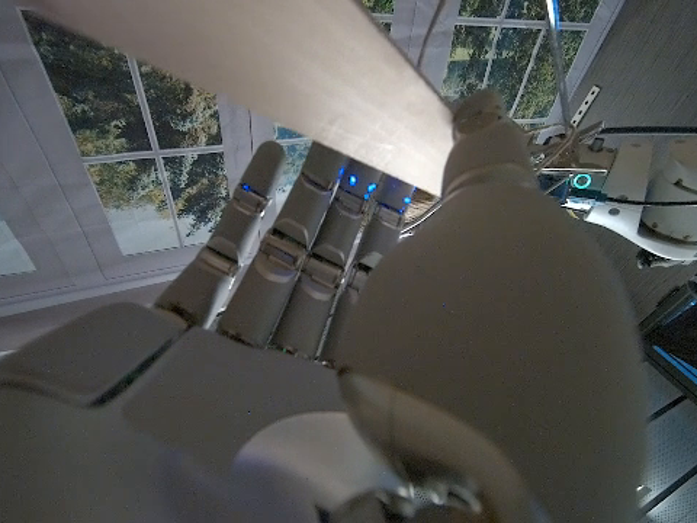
Operator: When you look at this photo, can you tell me which of the two, the spot at pixel column 609, row 109 or the spot at pixel column 125, row 278, is positioned farther away from the camera that took it?
Robot: My answer is the spot at pixel column 609, row 109.
Operator: depth of the spot at pixel column 583, row 211
Robot: I'd estimate 324 mm.
Operator: The spot at pixel column 39, row 141 or the spot at pixel column 121, row 262: which one is farther away from the camera?
Robot: The spot at pixel column 121, row 262 is more distant.
